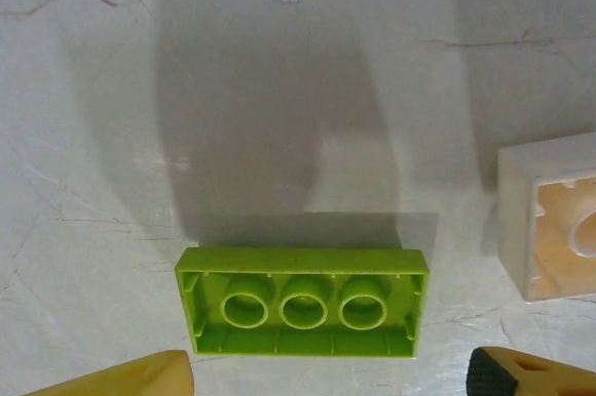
Question: To move the upturned green brick @ 304,302 onto the spot of the upturned tan brick @ 586,218 by the shortest path, which way does it go in the image, left or right?
A. right B. left
Answer: A. right

Question: If the upturned green brick @ 304,302 were moved halfway toward the upturned tan brick @ 586,218, would it then be right of the upturned tan brick @ 586,218 in the camera's view?
A. yes B. no
Answer: B. no

Question: Cropping away the lower part of the picture bit by bit, which of the upturned tan brick @ 586,218 or the upturned green brick @ 304,302 is the last to remain?
A. the upturned green brick B. the upturned tan brick
Answer: B. the upturned tan brick

